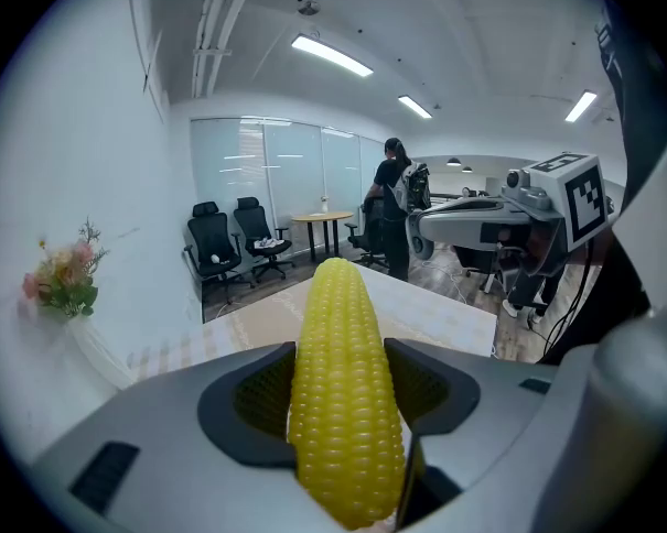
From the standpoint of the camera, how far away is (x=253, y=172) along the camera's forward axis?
2.129 meters

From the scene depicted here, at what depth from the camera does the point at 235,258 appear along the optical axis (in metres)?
1.861

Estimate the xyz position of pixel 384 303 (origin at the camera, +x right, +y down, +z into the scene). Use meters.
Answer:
(0.152, 0.112, 0.484)

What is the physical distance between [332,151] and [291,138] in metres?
0.862

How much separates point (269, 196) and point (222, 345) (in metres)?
2.536

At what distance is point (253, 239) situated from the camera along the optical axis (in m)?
2.005

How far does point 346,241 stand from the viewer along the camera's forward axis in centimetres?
351.2

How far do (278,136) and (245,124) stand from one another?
538 mm

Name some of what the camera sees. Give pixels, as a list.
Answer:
- cob (340, 346)

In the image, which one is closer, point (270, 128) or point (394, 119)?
point (270, 128)

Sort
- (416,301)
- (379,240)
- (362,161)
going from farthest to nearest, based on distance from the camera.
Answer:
(362,161)
(379,240)
(416,301)

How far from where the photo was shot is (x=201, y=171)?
5.458 ft

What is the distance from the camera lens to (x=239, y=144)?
73.23 inches

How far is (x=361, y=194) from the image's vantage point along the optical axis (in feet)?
11.778

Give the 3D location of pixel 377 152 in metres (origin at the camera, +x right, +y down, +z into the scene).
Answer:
(1.079, -2.813, 3.550)

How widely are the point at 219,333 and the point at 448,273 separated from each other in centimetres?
258.5

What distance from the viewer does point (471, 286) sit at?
1764 millimetres

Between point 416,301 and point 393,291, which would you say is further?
point 393,291
